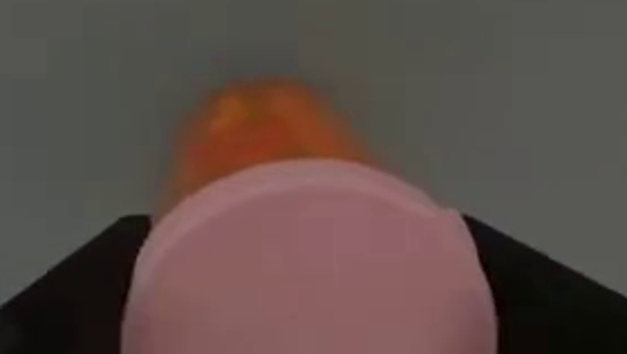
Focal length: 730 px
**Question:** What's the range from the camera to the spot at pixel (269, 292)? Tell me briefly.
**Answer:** Its depth is about 8.0 centimeters.

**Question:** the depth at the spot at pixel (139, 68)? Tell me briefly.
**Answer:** I'd say 14.3 centimeters.

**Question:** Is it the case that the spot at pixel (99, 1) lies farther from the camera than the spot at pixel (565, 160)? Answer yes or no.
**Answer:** no

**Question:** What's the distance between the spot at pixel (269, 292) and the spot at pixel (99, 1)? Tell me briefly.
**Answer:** I get 8.3 centimeters.

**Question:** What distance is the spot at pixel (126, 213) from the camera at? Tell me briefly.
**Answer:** Close to 15.3 centimeters.

